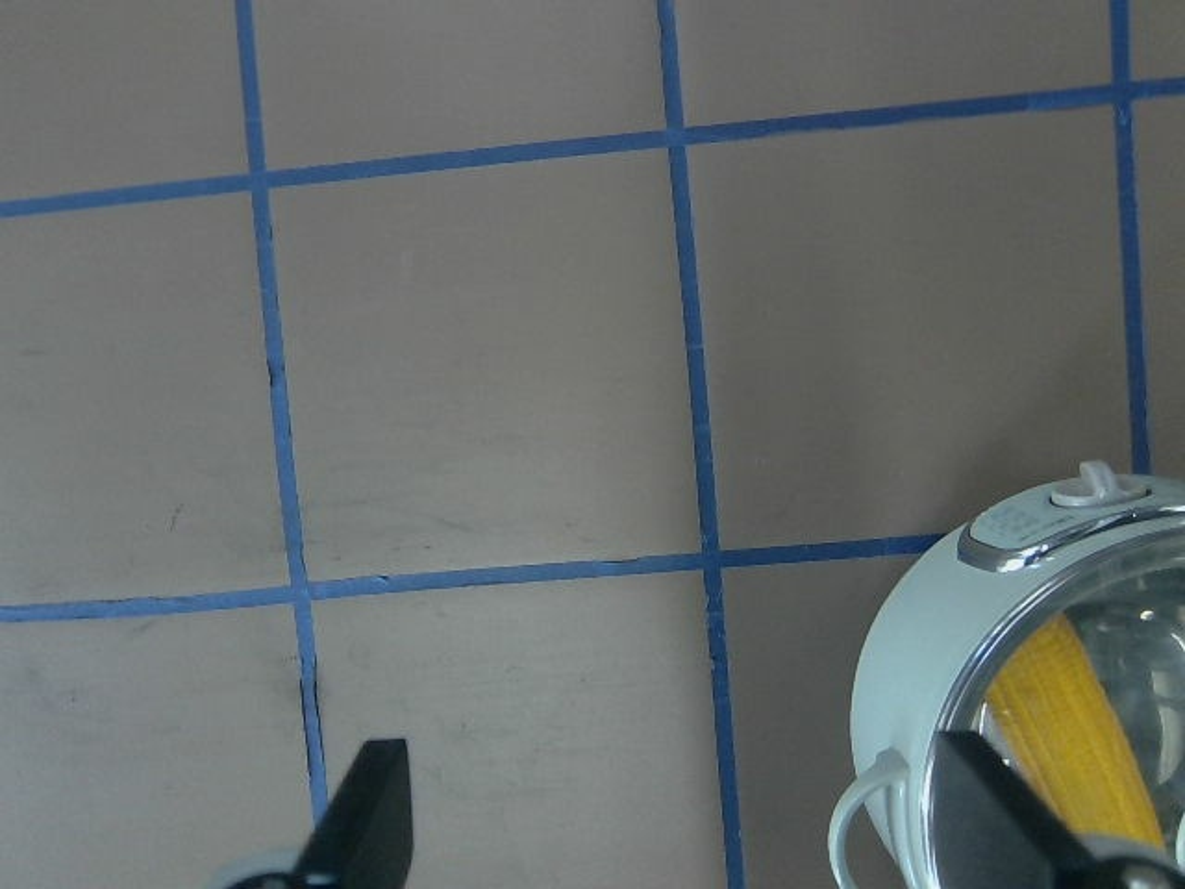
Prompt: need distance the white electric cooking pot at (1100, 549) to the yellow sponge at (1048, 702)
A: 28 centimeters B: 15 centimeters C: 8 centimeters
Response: C

